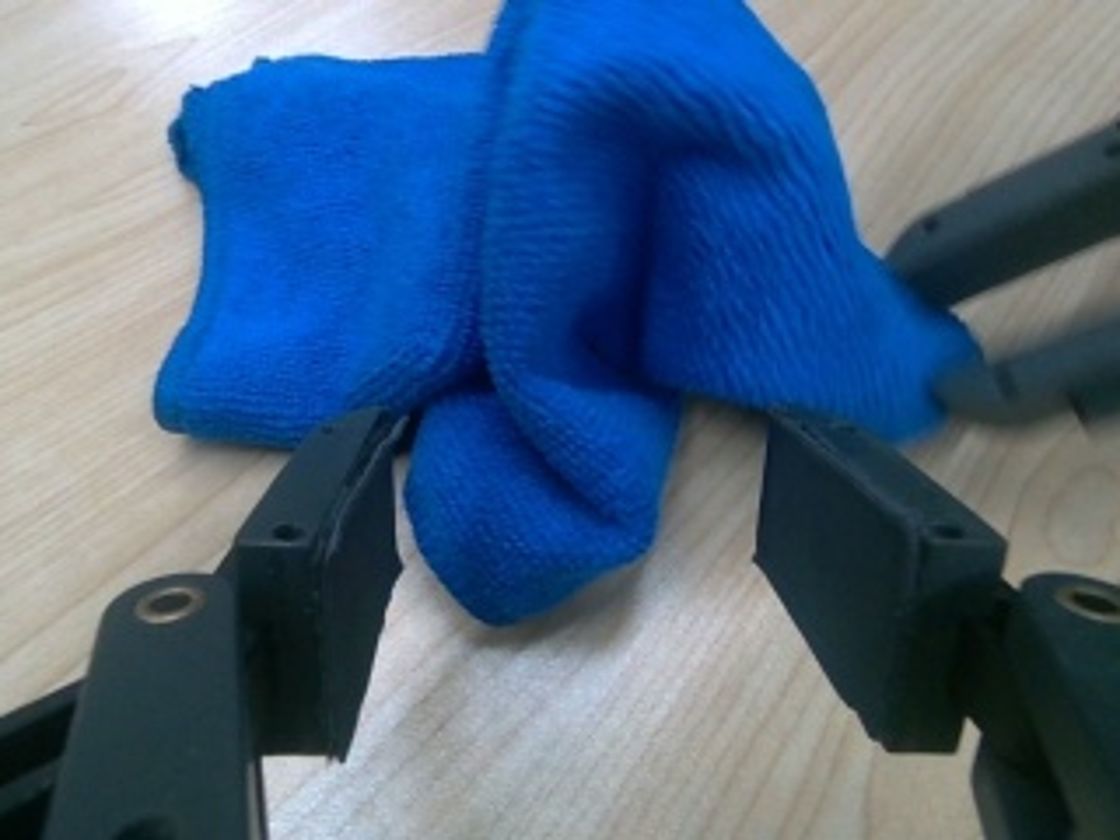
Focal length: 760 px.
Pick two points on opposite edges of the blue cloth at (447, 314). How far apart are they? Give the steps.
True size ~ 12.7 cm
Opposite edges: (197, 433), (830, 134)
Size in pixels = sqrt((830 - 197)**2 + (433 - 134)**2) = 700 px
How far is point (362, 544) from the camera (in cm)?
8.3
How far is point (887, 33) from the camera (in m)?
0.238
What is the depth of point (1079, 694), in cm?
5.4
